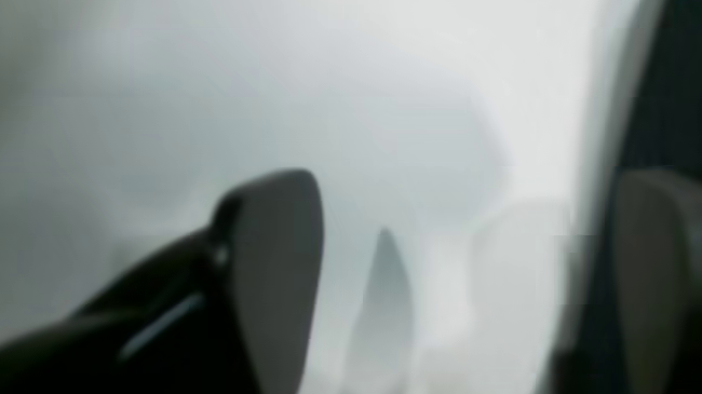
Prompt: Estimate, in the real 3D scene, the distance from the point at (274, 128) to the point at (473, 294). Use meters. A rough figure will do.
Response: 0.07 meters

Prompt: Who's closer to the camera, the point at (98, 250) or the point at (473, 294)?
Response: the point at (473, 294)

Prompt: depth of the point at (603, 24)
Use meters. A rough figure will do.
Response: 0.15 meters

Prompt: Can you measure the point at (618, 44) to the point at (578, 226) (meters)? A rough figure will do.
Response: 0.05 meters

